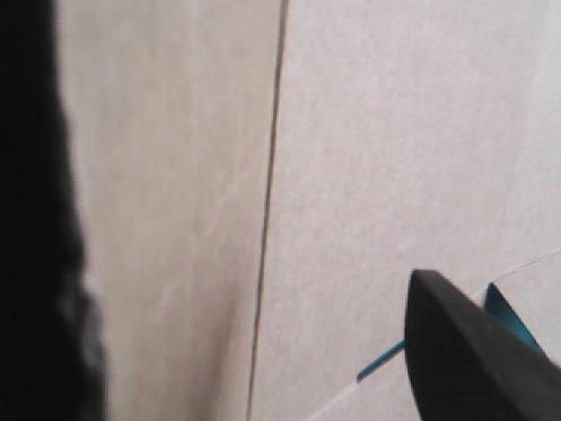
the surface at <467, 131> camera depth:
21.1 centimeters
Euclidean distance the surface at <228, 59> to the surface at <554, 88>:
21.4 centimeters
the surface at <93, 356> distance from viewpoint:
8.8 centimeters
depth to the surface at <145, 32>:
9.5 centimeters
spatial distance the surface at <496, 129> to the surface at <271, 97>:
14.0 centimeters
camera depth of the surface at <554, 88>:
26.8 centimeters
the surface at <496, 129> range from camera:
23.1 centimeters
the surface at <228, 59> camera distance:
11.2 centimeters
